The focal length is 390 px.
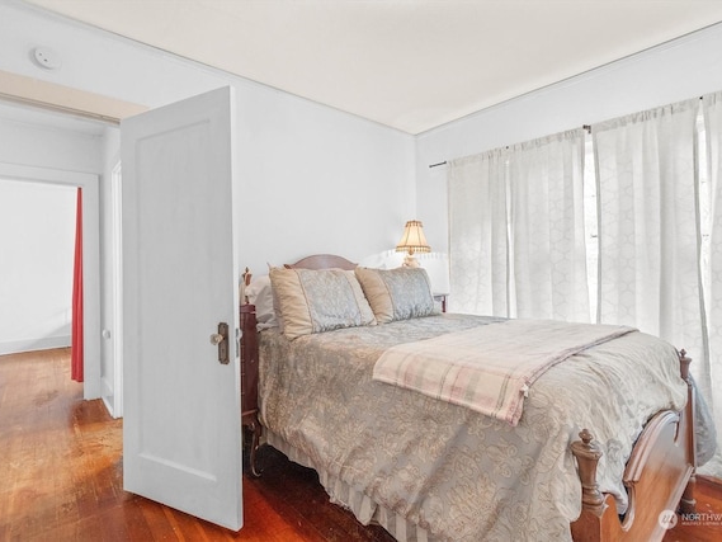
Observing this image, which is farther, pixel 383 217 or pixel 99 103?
pixel 383 217

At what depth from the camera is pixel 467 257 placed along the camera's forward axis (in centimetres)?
370

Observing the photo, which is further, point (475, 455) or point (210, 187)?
point (210, 187)

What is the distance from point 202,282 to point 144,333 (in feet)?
1.72

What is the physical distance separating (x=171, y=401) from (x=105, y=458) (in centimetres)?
104

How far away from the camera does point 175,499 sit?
191 cm

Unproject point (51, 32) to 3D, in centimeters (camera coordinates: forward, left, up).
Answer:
(206, 168, 130)

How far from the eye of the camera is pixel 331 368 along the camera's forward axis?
1.91 metres

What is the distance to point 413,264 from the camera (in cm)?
359

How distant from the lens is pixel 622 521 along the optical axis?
128 cm

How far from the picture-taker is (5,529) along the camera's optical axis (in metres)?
1.74

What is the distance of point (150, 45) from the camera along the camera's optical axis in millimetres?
2423

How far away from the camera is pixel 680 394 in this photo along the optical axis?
1.81m

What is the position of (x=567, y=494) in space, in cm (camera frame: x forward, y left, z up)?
(113, -58, -63)

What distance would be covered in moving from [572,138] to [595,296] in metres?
1.19

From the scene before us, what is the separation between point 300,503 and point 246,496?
30 cm

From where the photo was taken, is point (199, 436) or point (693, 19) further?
point (693, 19)

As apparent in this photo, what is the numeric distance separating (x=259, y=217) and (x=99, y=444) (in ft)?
6.36

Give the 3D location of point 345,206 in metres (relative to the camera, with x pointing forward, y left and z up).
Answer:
(3.55, 0.14, 0.59)

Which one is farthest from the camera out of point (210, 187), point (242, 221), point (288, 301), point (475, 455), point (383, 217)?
point (383, 217)

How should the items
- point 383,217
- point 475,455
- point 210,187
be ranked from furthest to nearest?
point 383,217
point 210,187
point 475,455

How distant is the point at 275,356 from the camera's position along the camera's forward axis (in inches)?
87.7

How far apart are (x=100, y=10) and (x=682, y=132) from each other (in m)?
3.48
